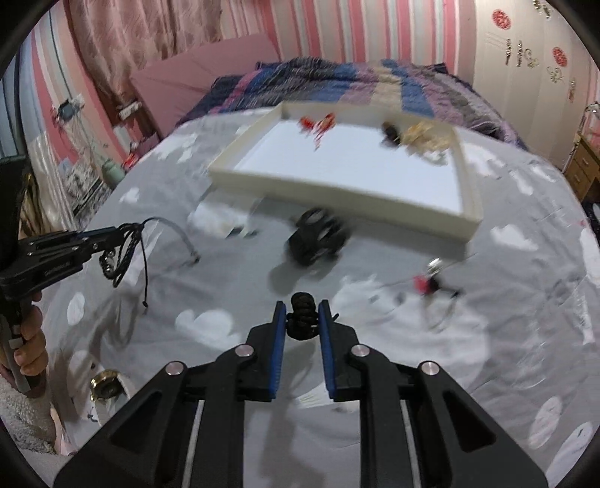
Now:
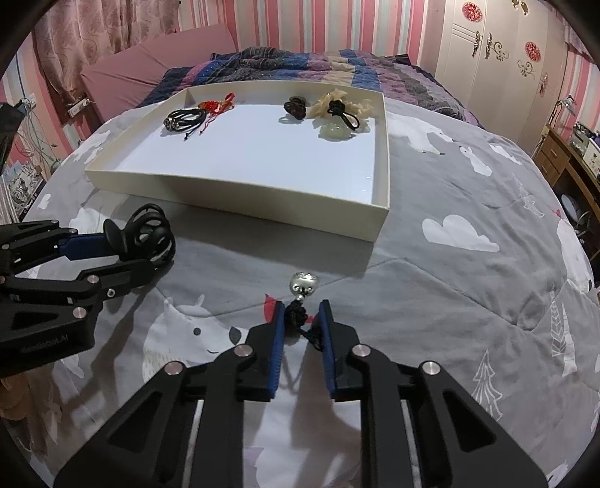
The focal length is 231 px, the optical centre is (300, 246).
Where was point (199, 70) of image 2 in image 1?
[251, 78]
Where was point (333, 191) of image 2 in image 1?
[438, 206]
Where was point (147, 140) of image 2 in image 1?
[260, 147]
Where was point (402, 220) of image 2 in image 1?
[481, 228]
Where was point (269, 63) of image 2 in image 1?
[319, 74]
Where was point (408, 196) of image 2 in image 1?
[482, 211]
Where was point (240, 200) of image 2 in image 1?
[390, 209]
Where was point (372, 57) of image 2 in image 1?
[413, 67]
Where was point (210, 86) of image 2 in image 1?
[306, 105]
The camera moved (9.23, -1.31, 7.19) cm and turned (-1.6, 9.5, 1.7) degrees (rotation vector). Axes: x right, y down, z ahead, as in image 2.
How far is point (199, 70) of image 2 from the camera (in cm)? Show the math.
In image 1: (251, 78)
Lens distortion: too large to triangulate
Depth by eye ≈ 113.9 cm
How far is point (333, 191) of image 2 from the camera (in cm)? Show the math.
In image 1: (438, 206)
Lens distortion: too large to triangulate
Depth by eye ≈ 18.3 cm
